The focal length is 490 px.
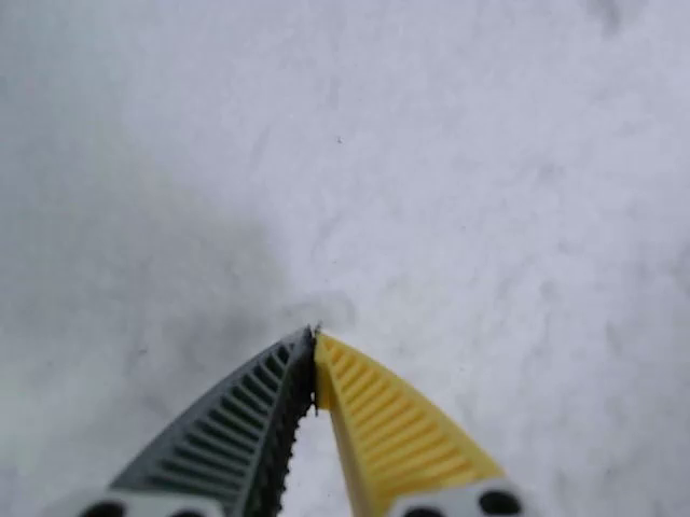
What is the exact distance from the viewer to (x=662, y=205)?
0.16 metres

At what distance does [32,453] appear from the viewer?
134 millimetres

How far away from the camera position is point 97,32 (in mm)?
138

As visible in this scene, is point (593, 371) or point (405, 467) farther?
point (593, 371)

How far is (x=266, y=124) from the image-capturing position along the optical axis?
0.14 metres

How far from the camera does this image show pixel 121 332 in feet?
0.45

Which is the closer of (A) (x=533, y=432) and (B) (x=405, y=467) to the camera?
(B) (x=405, y=467)

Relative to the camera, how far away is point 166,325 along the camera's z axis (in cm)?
13.9

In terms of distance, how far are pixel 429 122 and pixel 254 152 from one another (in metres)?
0.05

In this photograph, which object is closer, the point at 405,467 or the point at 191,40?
the point at 405,467

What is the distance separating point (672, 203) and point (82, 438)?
0.19 meters

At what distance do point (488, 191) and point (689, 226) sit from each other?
69mm

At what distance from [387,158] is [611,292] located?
83mm

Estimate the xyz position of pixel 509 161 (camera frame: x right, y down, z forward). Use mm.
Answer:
(51, -31, 152)

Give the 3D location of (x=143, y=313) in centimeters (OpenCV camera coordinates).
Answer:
(-5.7, 1.6, 13.8)

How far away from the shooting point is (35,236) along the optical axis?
0.14 metres

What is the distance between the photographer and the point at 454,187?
150mm

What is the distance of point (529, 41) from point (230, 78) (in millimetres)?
93

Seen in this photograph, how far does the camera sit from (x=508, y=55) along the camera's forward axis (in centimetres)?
15.3

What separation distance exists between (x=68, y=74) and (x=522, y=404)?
0.17 metres

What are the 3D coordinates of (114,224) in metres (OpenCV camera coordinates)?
(-0.065, -0.010, 0.138)
